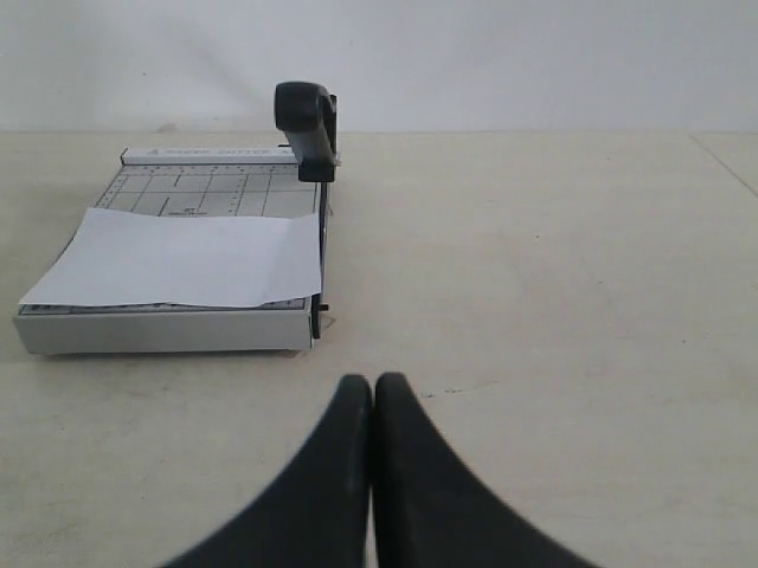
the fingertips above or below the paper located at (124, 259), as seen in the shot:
below
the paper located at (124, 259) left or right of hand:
left
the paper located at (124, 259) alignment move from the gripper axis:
17 centimetres left, 7 centimetres down
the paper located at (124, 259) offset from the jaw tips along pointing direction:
28 centimetres
